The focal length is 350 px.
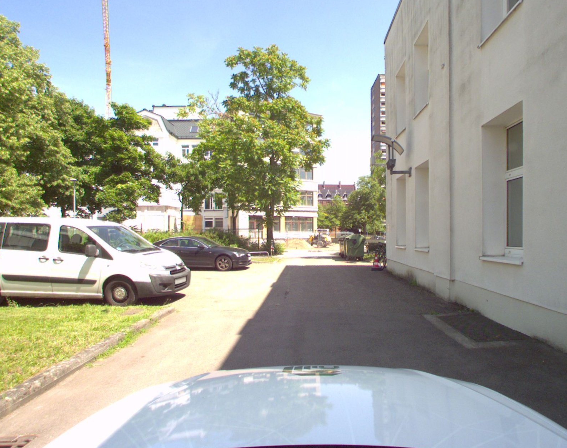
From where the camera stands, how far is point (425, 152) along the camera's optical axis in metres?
8.61

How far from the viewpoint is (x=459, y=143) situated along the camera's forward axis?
6.72 m

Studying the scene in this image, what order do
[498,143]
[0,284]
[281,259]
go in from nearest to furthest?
[498,143], [0,284], [281,259]

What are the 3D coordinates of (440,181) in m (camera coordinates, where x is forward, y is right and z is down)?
(7.43, 3.49, -0.92)

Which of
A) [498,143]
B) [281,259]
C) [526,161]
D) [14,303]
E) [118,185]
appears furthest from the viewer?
[118,185]

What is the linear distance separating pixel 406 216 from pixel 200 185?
693 inches

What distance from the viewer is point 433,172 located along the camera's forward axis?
781cm

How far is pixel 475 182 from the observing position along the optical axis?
19.7 ft

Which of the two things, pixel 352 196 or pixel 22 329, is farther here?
pixel 352 196

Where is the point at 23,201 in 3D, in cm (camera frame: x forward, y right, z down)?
(1496, -1049, -88)

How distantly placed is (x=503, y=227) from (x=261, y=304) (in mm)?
4852

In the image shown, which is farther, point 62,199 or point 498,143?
point 62,199

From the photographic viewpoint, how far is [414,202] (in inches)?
378

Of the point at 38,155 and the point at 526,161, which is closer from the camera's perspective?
the point at 526,161

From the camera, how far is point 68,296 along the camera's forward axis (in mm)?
7543

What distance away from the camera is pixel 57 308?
681 centimetres

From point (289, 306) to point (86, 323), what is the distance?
139 inches

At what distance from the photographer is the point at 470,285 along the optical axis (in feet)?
20.3

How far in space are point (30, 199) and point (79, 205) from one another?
27.3ft

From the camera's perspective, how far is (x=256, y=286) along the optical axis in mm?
9806

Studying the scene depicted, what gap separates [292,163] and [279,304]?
1627cm

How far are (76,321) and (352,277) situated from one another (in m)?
7.94

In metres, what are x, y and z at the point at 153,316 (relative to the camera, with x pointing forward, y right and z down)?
(6.06, -2.18, 1.56)
